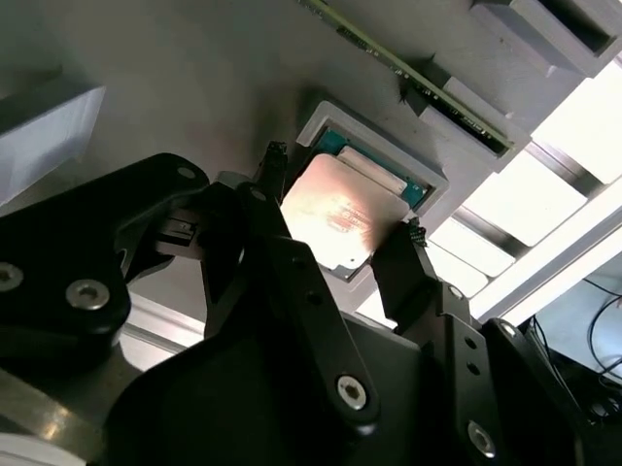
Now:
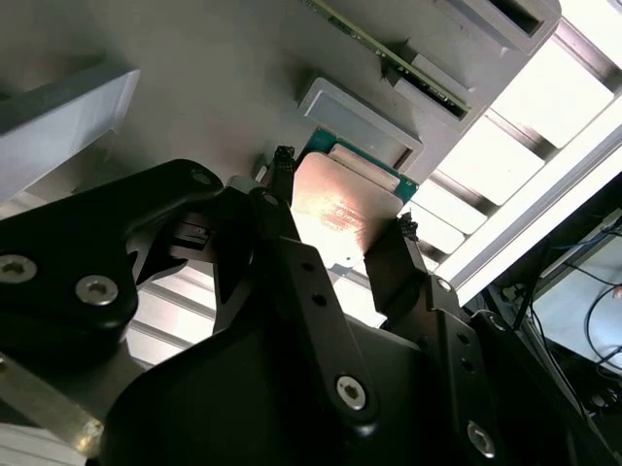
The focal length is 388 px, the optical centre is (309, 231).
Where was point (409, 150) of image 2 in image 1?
[431, 187]
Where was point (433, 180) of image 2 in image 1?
[457, 217]
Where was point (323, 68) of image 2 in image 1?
[329, 88]
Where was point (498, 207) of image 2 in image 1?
[528, 248]
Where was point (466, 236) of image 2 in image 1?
[489, 278]
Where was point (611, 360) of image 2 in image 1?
[614, 371]
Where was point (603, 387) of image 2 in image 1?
[604, 397]
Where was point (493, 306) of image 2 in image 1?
hidden
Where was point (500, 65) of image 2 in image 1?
[545, 87]
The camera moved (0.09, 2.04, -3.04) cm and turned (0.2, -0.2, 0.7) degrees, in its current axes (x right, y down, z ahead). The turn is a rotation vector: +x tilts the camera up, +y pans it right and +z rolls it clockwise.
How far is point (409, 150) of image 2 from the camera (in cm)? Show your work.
Match in image 1: (431, 187)
Lens distortion: small
Without the rotation = (431, 187) rotated by (-0.2, 0.2, -0.7) degrees = (432, 187)
Shift in y = 187 − 150 = 37 px
Pixels from centre = 187 − 231 = -44 px
Depth = (focal length × move down − pixels from centre × move ahead) ÷ shift = (388 × 2.04 − (-44) × (-3.04)) ÷ 37 = (791.52 − 133.76) ÷ 37 = 657.76 ÷ 37 = 17.8 cm
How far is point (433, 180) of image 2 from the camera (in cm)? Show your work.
Match in image 1: (457, 217)
Lens distortion: small
Without the rotation = (457, 217) rotated by (-0.2, 0.2, -0.7) degrees = (458, 217)
Shift in y = 217 − 180 = 37 px
Pixels from centre = 217 − 231 = -14 px
Depth = (focal length × move down − pixels from centre × move ahead) ÷ shift = (388 × 2.04 − (-14) × (-3.04)) ÷ 37 = (791.52 − 42.56) ÷ 37 = 748.96 ÷ 37 = 20.2 cm
